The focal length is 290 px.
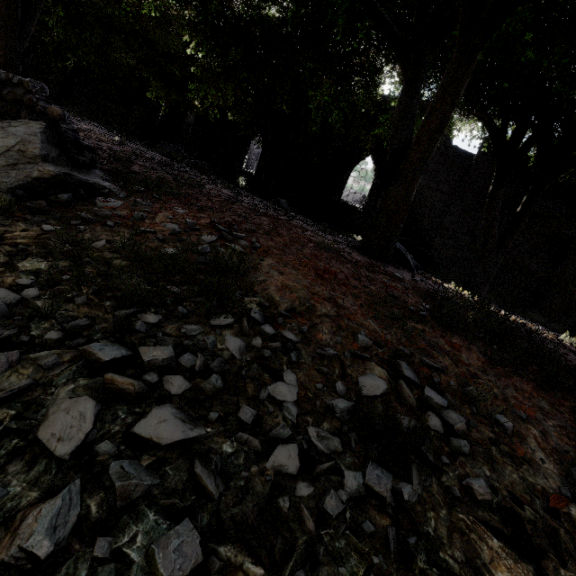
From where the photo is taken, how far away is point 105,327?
5.31ft

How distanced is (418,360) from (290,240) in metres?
2.09

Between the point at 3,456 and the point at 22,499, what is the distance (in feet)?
0.60

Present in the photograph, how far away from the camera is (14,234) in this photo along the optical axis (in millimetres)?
2150

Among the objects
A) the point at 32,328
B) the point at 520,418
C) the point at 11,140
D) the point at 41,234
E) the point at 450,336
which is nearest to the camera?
the point at 32,328

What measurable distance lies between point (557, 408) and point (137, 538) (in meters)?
2.89

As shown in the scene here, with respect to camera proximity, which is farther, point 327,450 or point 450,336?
point 450,336

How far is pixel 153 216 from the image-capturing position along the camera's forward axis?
10.4 ft

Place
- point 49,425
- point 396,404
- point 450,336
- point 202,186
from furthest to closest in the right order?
point 202,186, point 450,336, point 396,404, point 49,425

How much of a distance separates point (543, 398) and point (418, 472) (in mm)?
1659

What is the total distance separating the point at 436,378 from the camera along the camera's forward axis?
205 centimetres

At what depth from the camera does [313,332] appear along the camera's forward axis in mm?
2139

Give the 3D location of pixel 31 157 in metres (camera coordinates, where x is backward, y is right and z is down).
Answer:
(-2.89, -2.57, -1.31)

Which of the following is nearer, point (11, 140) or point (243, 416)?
point (243, 416)

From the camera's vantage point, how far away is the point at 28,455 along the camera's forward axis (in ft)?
3.32

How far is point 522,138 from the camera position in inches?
299

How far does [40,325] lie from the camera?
1504mm

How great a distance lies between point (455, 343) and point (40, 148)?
14.9 feet

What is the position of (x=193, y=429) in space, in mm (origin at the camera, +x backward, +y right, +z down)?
(-1241, -405, 611)

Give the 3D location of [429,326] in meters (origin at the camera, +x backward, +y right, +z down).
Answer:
(-2.79, 1.37, 0.37)

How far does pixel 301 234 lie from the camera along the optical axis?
4.14 meters

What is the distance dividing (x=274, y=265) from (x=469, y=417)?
1.92 meters

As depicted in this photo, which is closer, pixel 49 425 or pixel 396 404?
pixel 49 425
